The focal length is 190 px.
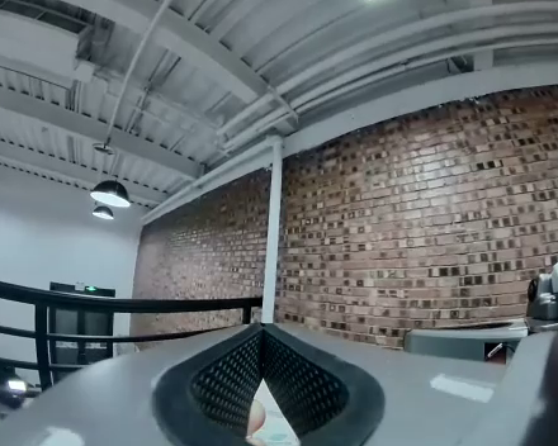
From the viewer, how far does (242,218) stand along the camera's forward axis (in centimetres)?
212.2

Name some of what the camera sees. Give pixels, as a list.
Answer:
- brick wall (453,228)
- ceiling (110,25)

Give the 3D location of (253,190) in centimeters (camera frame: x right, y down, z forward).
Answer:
(-28.9, -36.6, 212.5)

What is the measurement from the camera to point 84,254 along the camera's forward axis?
11.701 feet

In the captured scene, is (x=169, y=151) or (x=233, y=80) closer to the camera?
(x=233, y=80)

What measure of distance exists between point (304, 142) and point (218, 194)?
1.387 metres

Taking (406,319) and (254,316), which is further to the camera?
(254,316)

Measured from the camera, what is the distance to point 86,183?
3.003 metres

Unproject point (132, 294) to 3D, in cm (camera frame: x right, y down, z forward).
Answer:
(-429.2, 210.0, 450.1)

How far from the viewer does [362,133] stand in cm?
146.1

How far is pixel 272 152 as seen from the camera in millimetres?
2050

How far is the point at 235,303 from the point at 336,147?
153.9 centimetres

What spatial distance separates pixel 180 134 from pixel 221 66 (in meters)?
1.462

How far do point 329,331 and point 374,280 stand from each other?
18.88 inches

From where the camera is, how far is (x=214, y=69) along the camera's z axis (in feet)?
4.017

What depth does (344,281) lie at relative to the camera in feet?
4.192

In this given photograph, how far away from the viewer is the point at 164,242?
3545 millimetres

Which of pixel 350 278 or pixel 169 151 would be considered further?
pixel 169 151
